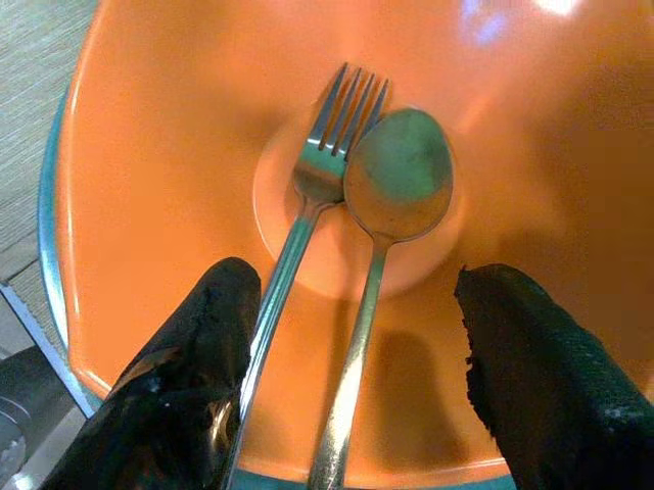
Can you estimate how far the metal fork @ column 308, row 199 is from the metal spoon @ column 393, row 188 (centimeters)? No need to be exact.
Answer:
3 cm
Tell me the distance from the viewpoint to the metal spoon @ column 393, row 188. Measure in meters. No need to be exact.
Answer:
0.15 m
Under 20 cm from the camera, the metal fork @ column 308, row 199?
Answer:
yep
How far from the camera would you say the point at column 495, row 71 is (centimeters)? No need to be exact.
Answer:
15 cm
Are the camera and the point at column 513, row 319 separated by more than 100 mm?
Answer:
nope
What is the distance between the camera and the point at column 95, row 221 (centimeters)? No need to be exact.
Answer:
12 cm
